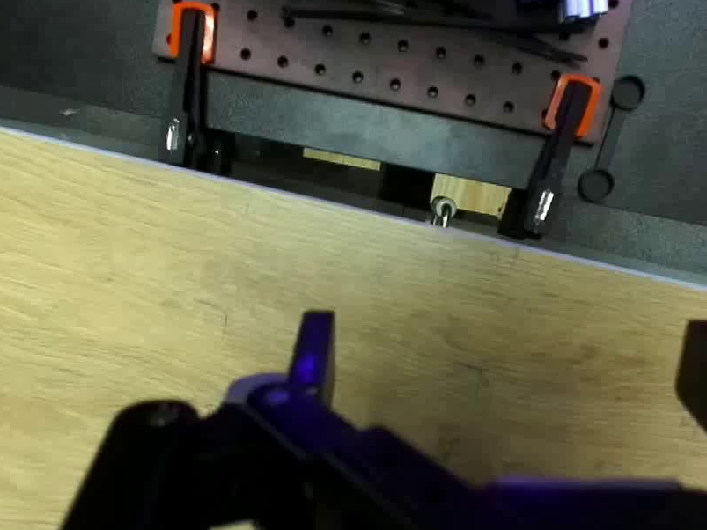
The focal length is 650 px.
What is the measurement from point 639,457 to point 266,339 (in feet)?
0.763

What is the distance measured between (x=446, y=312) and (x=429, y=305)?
11mm

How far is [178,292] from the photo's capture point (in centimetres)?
39.0

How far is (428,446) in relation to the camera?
38.5 centimetres

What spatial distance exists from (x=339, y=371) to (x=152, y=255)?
0.430 feet

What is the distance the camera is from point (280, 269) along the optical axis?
15.11 inches

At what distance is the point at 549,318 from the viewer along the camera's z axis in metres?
0.374

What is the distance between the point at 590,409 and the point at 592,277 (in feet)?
0.257

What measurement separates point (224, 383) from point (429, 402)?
124 millimetres

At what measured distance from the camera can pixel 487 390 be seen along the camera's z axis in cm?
38.0

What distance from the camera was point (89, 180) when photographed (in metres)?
0.388

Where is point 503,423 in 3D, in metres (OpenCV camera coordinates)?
(0.089, 0.095, 0.381)

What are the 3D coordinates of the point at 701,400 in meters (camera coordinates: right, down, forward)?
(0.081, 0.032, 0.148)

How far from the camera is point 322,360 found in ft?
0.438

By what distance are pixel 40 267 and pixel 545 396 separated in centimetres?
31.2

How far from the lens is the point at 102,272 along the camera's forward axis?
39.2cm

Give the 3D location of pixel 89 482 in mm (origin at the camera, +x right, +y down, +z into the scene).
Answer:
(-38, 31, 93)

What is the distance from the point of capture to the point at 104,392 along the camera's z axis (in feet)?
1.308
